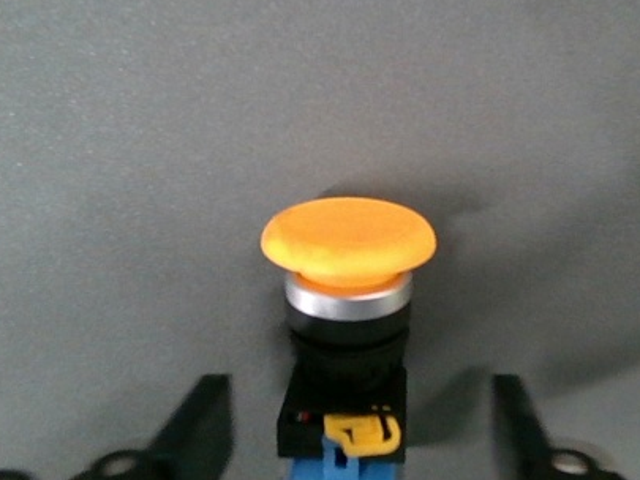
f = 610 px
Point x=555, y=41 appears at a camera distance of 0.136 meters.
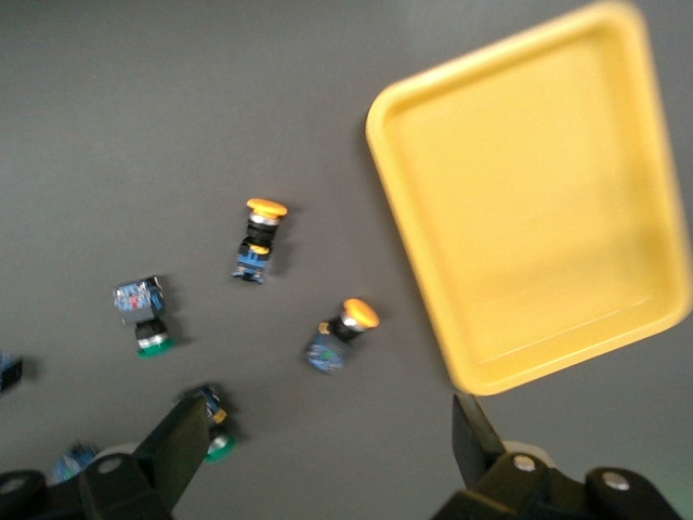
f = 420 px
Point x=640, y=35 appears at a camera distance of 0.378 meters.
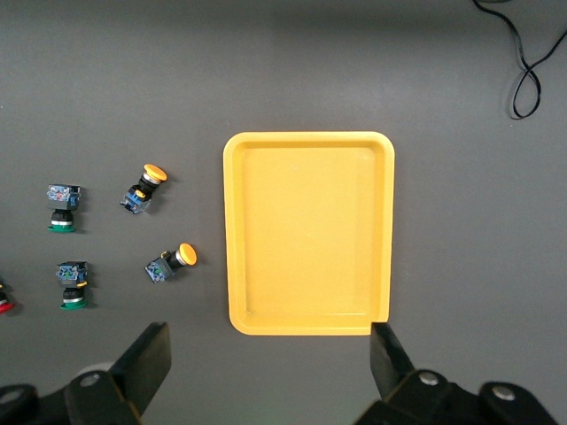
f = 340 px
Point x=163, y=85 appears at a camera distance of 0.550 meters.
